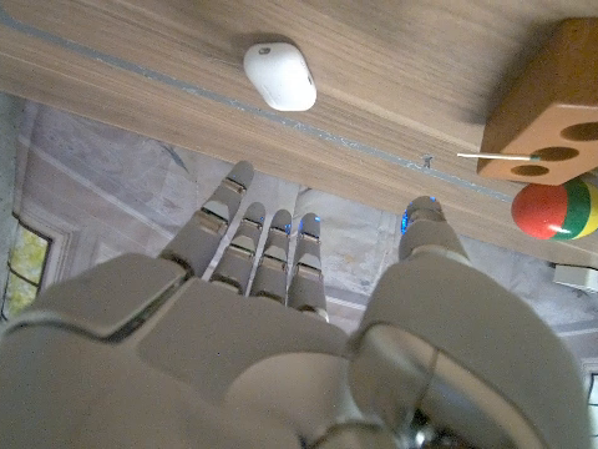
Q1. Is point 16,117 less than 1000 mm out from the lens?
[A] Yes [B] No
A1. [A]

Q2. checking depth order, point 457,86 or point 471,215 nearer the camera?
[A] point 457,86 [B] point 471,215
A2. [A]

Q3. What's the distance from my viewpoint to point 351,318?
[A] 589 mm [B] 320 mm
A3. [A]

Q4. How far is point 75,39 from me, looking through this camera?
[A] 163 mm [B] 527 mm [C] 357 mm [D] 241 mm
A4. [D]

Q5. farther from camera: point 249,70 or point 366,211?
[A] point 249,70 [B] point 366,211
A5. [B]

